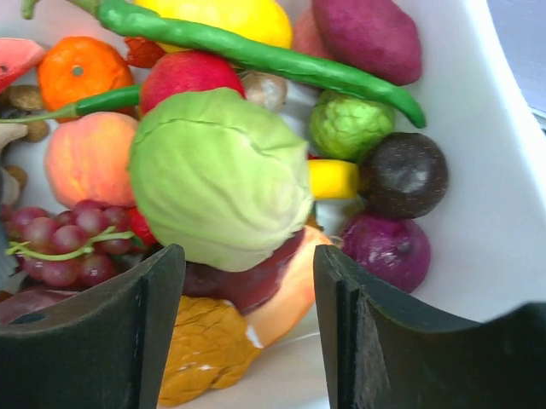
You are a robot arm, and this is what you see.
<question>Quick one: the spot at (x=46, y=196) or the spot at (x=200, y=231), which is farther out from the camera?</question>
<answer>The spot at (x=46, y=196)</answer>
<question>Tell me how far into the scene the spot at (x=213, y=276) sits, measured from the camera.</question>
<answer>22.2 cm</answer>
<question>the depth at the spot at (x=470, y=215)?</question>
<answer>25.4 cm</answer>
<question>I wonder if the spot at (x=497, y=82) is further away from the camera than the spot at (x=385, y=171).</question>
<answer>No</answer>
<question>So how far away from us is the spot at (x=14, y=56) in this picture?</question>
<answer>25.7 cm</answer>
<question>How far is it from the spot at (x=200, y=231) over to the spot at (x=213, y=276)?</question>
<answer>6.1 cm</answer>
